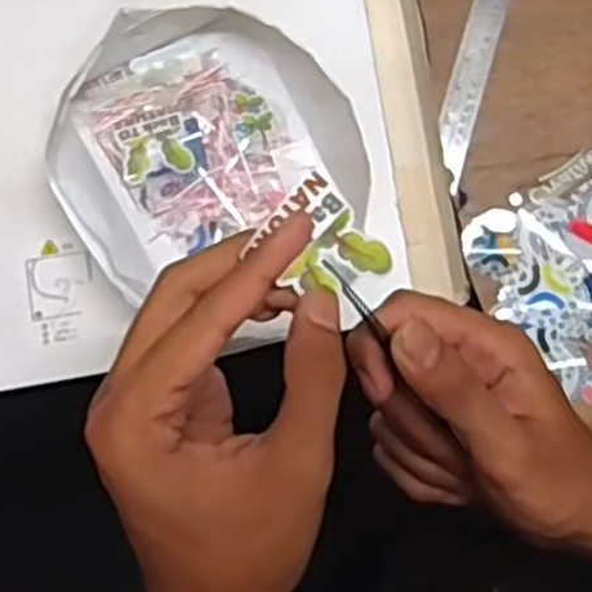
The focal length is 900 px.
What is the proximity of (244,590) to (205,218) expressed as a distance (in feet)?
0.89

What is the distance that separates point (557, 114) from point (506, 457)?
0.44 metres

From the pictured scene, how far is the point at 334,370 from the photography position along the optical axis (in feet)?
1.02

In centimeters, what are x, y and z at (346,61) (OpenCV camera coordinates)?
(3.1, -14.6, 54.6)

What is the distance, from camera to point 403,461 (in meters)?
0.39

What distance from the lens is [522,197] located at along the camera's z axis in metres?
0.71

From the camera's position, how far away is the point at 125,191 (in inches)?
21.05

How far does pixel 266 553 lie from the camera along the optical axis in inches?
12.14

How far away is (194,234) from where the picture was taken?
1.767 ft

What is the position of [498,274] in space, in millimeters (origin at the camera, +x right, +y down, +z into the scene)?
(160, -18, 706)

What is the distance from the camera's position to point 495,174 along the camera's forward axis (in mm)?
710

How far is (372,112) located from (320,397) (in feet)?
0.91

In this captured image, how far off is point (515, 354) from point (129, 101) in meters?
0.29

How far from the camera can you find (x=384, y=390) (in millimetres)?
345

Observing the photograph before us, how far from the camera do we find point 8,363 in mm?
548

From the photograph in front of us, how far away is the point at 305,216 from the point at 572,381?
1.477ft

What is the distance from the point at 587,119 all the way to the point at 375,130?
0.830 feet

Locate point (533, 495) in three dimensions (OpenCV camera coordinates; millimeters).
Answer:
(89, 74, 343)
